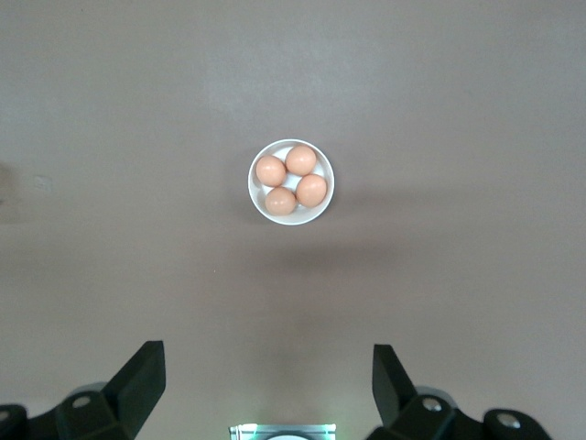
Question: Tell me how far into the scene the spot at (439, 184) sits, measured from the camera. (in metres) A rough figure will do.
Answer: 0.52 metres

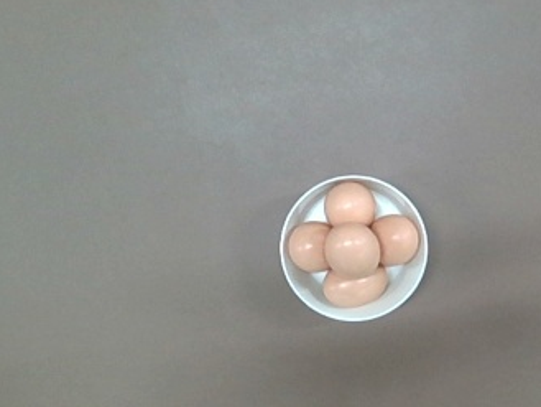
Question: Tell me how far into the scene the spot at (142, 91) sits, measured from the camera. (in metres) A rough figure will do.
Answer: 0.57 metres

